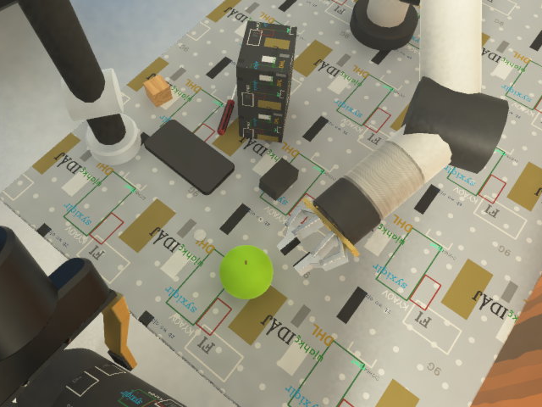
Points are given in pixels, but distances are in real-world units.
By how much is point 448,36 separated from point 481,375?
1.402 ft

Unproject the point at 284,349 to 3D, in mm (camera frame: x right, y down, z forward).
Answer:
(18, 194, 636)

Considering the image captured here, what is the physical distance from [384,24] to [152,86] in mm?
419

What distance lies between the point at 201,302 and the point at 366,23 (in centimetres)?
56.4

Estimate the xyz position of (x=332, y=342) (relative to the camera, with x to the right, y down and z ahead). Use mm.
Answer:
(82, 185, 643)

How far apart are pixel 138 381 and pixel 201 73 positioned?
0.61 m

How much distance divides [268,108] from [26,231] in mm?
1358

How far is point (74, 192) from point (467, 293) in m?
0.60

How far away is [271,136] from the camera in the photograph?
2.526 feet

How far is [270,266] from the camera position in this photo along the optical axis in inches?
24.98

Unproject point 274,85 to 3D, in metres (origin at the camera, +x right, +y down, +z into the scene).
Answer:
(0.005, -0.162, 0.658)

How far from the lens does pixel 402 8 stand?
823 millimetres

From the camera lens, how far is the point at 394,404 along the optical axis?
0.61m

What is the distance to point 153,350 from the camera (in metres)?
1.54

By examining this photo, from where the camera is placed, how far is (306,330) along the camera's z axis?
64.9 centimetres

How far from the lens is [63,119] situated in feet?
6.33

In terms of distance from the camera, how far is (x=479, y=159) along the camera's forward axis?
0.55 metres

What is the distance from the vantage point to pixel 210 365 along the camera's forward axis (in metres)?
0.62
